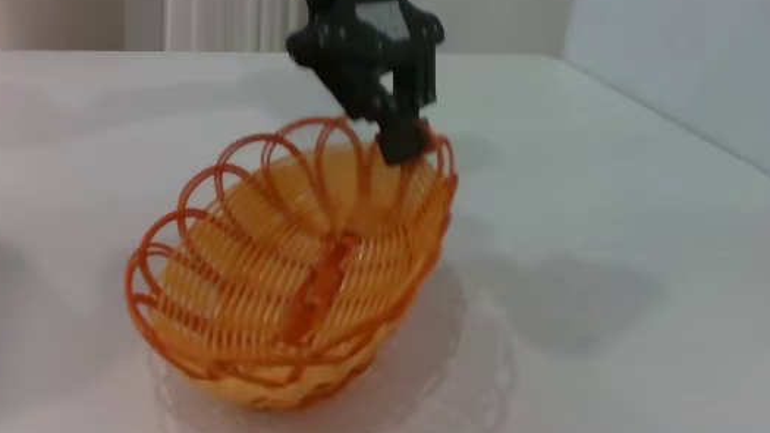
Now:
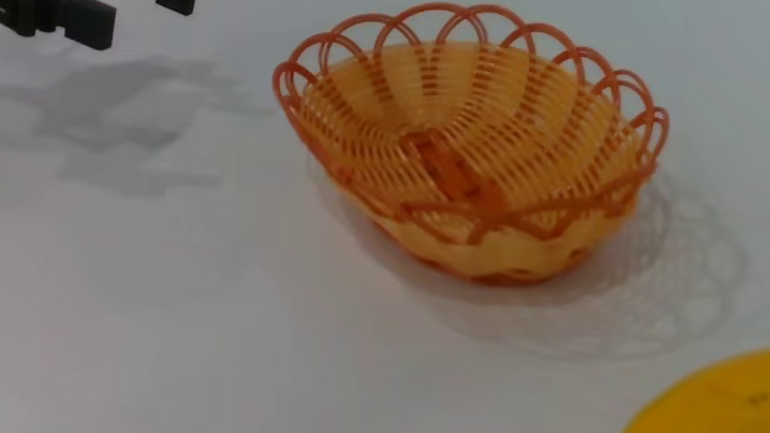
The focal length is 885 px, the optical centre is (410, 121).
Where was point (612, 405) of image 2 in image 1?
out of view
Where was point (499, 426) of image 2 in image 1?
out of view
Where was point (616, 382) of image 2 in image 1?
out of view
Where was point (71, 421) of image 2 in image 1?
out of view
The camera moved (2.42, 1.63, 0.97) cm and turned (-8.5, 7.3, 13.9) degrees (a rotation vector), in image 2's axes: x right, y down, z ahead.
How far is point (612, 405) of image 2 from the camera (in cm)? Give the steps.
Match in image 1: out of view, so can't triangulate
Estimated depth ≈ 24.3 cm
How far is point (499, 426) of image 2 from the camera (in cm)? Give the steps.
Match in image 1: out of view, so can't triangulate
Estimated depth ≈ 24.0 cm
